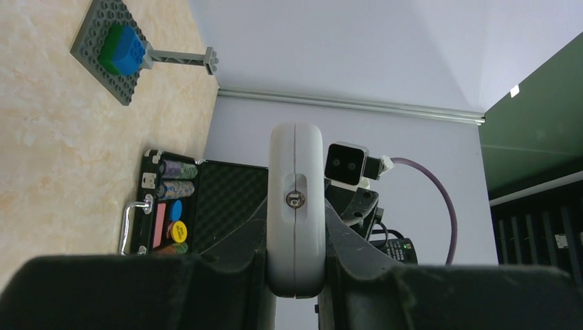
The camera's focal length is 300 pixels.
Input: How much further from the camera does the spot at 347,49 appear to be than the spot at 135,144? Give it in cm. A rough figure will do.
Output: 29
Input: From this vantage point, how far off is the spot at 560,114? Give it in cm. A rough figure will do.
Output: 140
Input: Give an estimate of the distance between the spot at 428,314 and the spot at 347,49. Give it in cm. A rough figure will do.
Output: 87
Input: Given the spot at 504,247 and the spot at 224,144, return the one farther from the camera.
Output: spot at 504,247
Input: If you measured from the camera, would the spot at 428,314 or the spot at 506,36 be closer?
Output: spot at 428,314
